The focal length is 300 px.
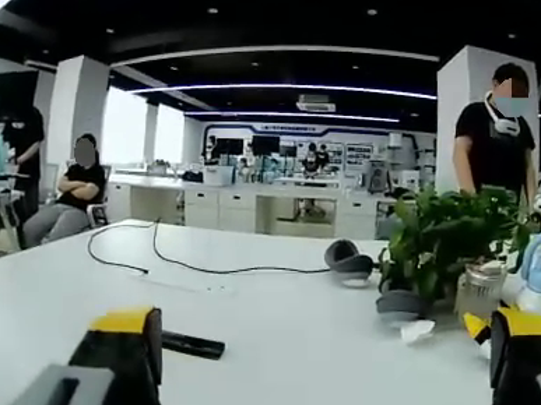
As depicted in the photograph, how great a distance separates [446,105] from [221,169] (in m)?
2.199

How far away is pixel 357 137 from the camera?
4241mm

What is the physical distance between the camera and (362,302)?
636mm

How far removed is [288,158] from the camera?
4406 millimetres

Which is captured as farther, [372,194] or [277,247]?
[372,194]

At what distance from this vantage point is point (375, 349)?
44.9 centimetres

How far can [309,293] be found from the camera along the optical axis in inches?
27.11

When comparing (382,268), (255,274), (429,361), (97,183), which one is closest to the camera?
(429,361)

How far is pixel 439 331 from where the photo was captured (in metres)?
0.474

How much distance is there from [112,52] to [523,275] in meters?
3.926

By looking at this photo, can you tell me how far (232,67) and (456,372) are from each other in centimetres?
381.4

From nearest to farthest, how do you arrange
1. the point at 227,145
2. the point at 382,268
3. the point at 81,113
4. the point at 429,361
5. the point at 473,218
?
the point at 429,361 < the point at 473,218 < the point at 382,268 < the point at 81,113 < the point at 227,145

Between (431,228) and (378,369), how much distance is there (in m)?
0.297

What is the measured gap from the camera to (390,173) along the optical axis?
2754mm

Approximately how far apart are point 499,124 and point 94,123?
3958 mm

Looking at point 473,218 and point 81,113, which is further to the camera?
point 81,113

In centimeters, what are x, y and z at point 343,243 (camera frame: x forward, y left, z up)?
(82.3, -20.6, -12.0)

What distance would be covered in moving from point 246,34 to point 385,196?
197.8 cm

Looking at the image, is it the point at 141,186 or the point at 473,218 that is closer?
the point at 473,218

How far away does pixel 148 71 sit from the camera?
3.674m

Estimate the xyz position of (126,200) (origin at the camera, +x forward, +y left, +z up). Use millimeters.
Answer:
(2675, 1435, -1)

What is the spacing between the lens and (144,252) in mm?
918

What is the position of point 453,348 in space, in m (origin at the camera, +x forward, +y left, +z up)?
(0.410, -0.313, -0.276)
